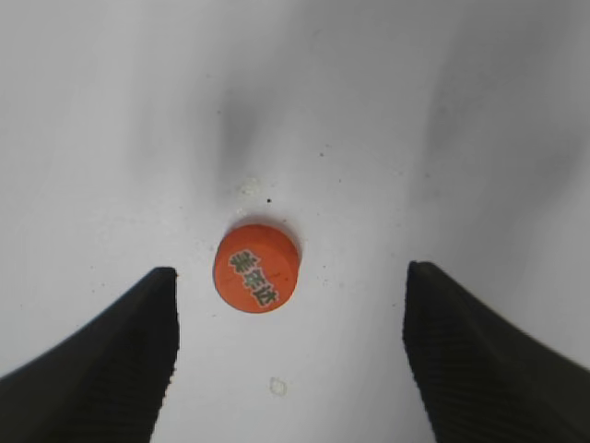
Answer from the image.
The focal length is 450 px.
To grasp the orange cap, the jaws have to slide left.
